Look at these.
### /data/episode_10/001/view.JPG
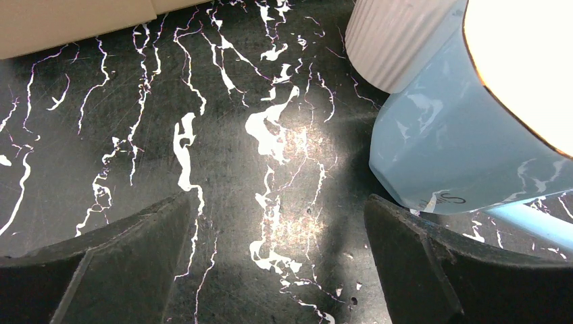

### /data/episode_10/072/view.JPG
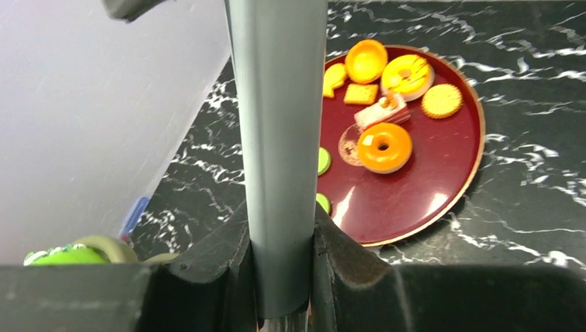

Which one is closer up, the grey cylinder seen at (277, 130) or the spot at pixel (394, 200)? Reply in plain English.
Closer: the grey cylinder seen at (277, 130)
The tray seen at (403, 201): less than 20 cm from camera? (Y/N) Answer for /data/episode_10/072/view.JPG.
N
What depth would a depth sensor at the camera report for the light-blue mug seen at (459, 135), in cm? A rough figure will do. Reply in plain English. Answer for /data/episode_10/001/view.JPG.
Roughly 10 cm from the viewpoint.
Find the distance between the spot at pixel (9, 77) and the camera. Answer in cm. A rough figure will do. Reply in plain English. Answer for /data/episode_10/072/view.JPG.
Approximately 46 cm.
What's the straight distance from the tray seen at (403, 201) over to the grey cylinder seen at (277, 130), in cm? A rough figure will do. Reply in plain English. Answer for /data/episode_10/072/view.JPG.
That's roughly 38 cm.
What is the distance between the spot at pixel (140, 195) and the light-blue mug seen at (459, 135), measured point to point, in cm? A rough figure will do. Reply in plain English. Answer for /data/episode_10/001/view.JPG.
Straight line: 16 cm.
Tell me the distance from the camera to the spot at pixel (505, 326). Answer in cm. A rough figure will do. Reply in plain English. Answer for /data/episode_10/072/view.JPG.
Approximately 3 cm.
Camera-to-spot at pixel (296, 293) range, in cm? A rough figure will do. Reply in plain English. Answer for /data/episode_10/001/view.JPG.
Somewhere near 16 cm.
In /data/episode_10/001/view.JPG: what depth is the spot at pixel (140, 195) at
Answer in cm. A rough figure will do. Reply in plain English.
I'd say 17 cm.
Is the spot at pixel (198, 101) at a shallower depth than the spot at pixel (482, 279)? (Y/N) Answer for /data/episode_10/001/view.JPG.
N
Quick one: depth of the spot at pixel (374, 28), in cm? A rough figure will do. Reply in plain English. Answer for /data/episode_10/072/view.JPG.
I'd say 56 cm.
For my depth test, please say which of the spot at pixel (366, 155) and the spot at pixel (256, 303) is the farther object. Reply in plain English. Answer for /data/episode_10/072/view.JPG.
It's the spot at pixel (366, 155).
